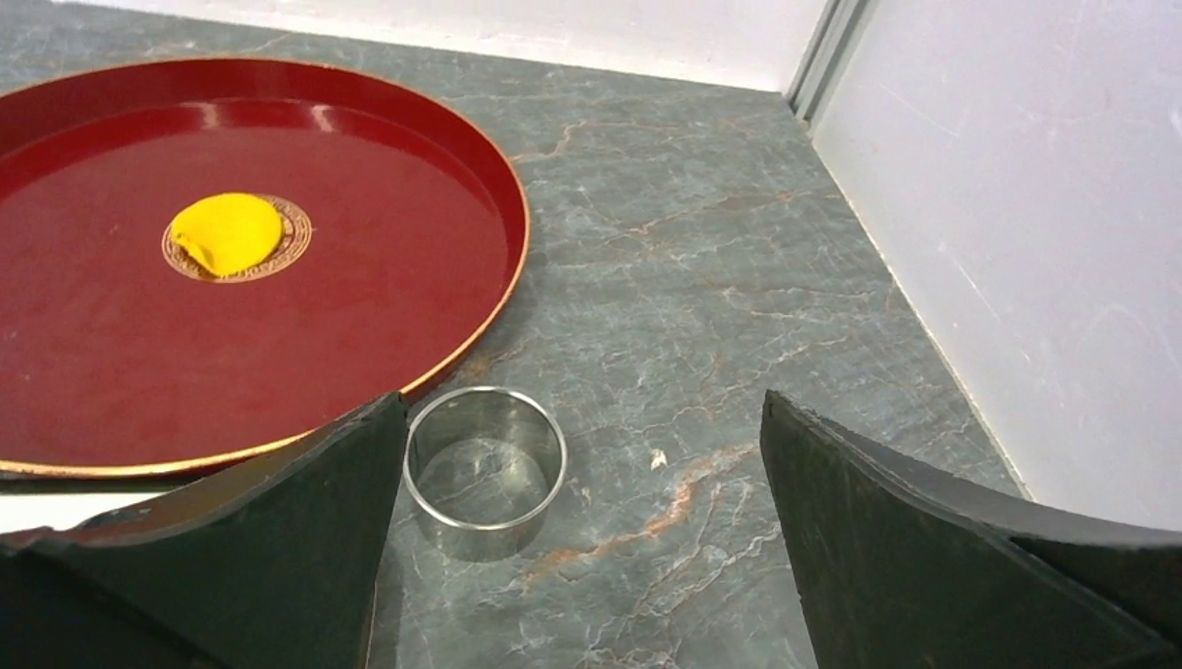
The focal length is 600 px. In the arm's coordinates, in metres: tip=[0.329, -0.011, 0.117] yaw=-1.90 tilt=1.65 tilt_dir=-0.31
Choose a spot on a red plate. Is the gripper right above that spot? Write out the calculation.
Red plate: pixel (174, 370)
Where the gripper would land: (535, 578)
Error right in the picture: about -0.161 m
Error up in the picture: about 0.075 m
Picture right, in the arm's axes = (cos(yaw), sin(yaw)) = (cos(-1.90), sin(-1.90)) = (-0.323, -0.946)
Picture up, in the arm's axes = (-sin(yaw), cos(yaw)) = (0.946, -0.323)
Move = error right * picture right + error up * picture up = -0.161 * (-0.323, -0.946) + 0.075 * (0.946, -0.323) = (0.123, 0.128) m
Goal = tip + move = (0.329, -0.011) + (0.123, 0.128) = (0.452, 0.117) m
Length of the move = sqrt(0.123^2 + 0.128^2) = 0.178 m
Lined up (within 0.02 m)? 0.178 >= 0.02, so no
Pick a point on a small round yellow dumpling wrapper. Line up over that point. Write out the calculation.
Small round yellow dumpling wrapper: pixel (227, 229)
Where the gripper would land: (535, 578)
Error right in the picture: about -0.171 m
Error up in the picture: about 0.160 m
Picture right, in the arm's axes = (cos(yaw), sin(yaw)) = (cos(-1.90), sin(-1.90)) = (-0.323, -0.946)
Picture up, in the arm's axes = (-sin(yaw), cos(yaw)) = (0.946, -0.323)
Move = error right * picture right + error up * picture up = -0.171 * (-0.323, -0.946) + 0.160 * (0.946, -0.323) = (0.207, 0.110) m
Goal = tip + move = (0.329, -0.011) + (0.207, 0.110) = (0.536, 0.099) m
Length of the move = sqrt(0.207^2 + 0.110^2) = 0.234 m
Lined up already (within 0.02 m)? 0.234 >= 0.02, so no
